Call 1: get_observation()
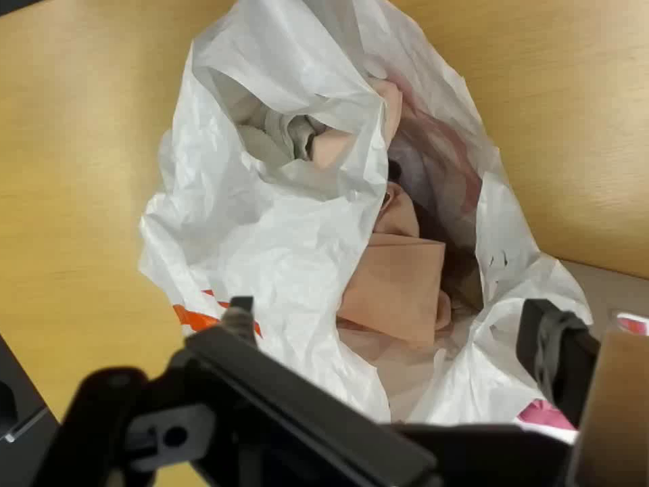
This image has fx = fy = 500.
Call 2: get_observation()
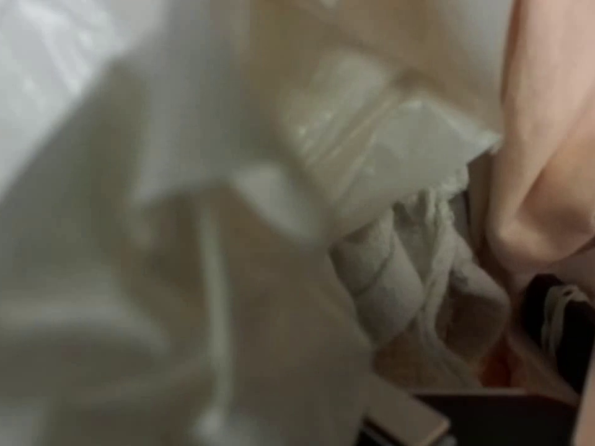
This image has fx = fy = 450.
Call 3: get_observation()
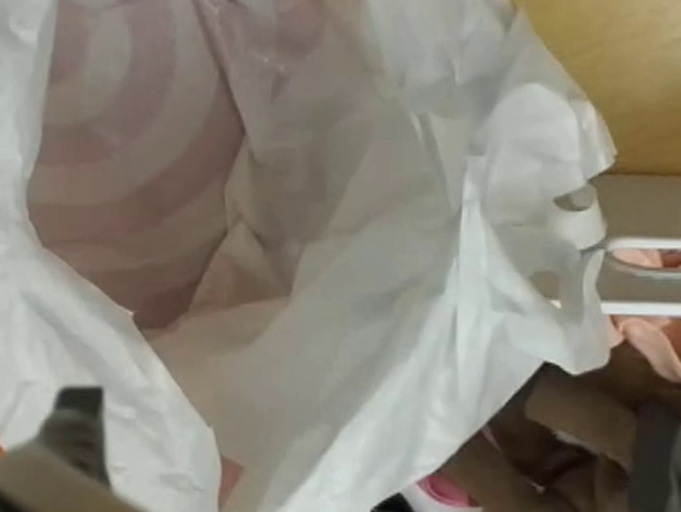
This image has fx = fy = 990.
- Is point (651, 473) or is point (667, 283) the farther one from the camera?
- Point (667, 283)
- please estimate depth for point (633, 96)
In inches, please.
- Approx. 20 in
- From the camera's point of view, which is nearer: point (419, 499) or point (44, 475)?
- Point (44, 475)
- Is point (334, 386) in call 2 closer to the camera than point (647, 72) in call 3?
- Yes
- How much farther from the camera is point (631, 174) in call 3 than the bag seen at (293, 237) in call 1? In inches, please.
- 9 in
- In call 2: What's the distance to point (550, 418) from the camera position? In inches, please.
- Approx. 3 in
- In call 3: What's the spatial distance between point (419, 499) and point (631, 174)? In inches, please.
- Approx. 9 in
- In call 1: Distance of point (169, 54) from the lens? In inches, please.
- Approx. 20 in
